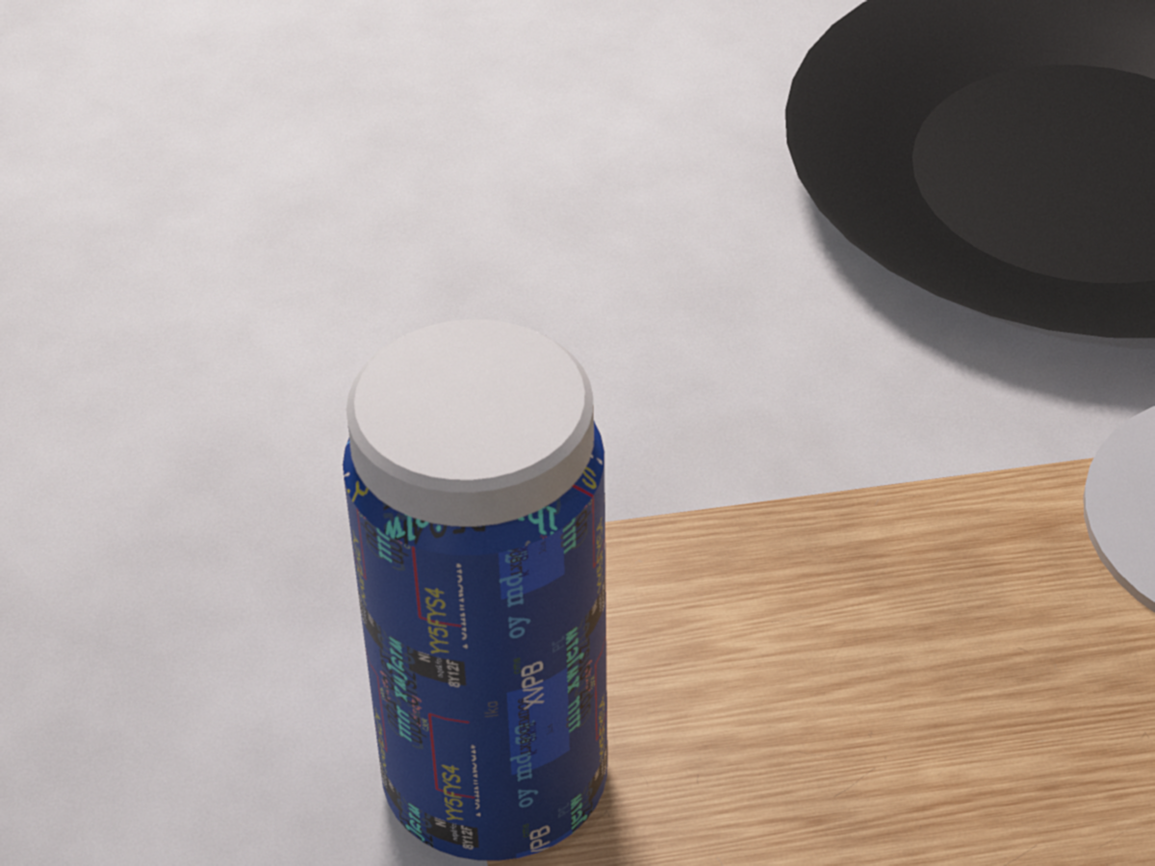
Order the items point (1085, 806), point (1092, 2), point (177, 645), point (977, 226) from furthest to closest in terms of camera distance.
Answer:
point (1092, 2), point (977, 226), point (177, 645), point (1085, 806)

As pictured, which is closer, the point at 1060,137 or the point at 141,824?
the point at 141,824

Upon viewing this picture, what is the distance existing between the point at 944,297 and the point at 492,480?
0.27 m

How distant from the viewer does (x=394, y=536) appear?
51.8 cm

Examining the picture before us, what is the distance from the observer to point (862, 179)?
788 mm

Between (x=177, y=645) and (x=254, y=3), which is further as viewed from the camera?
(x=254, y=3)

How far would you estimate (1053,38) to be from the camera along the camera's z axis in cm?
85.2

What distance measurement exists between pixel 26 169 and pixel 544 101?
189 millimetres

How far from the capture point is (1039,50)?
84.9 centimetres

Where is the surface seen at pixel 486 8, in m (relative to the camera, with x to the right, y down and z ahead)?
(-0.035, -0.165, 0.885)

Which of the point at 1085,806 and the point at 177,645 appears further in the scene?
the point at 177,645

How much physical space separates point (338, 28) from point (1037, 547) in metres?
0.36

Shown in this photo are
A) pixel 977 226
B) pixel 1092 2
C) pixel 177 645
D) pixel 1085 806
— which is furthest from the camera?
pixel 1092 2

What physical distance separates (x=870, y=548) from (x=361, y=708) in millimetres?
159

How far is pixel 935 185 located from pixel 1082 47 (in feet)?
0.33

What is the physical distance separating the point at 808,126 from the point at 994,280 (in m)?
0.09

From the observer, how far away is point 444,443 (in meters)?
0.51

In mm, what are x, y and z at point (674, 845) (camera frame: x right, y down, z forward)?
(26, 110, 608)

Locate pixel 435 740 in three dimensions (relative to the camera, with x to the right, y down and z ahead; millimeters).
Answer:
(-35, 76, 566)

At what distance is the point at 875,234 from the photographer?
2.491 ft

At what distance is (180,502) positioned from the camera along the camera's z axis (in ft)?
2.30

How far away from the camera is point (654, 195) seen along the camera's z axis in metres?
0.80

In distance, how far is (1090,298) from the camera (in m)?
0.75
